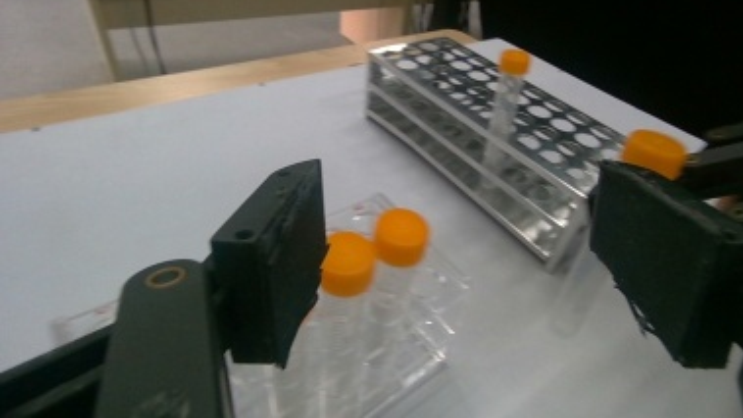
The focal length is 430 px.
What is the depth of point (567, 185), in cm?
27.5
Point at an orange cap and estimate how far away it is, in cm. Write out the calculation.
Location: (402, 230)
Endpoints: (401, 209), (401, 265)
Apparent size = 265 - 209 = 56 px
Actual size ~ 2.1 cm
Depth = focal length * actual size / apparent size = 430 * 2.1 / 56 = 16.1 cm
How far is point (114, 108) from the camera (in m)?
0.429
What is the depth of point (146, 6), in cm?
133.6
